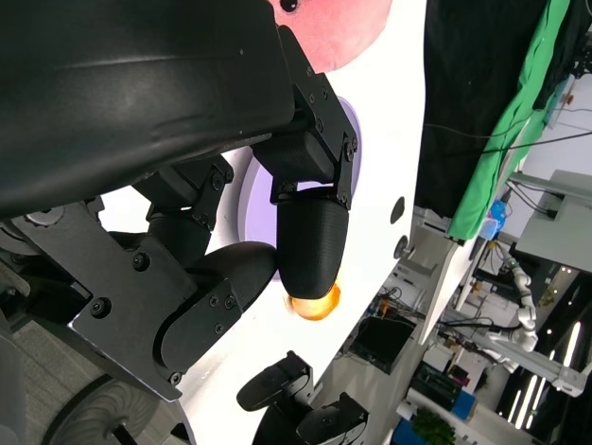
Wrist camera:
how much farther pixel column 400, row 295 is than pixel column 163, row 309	2538 mm.
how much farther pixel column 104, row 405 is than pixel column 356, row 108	774 mm.
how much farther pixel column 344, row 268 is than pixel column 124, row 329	554 mm.
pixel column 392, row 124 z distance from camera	567 mm.
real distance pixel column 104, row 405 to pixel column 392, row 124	1272 mm.
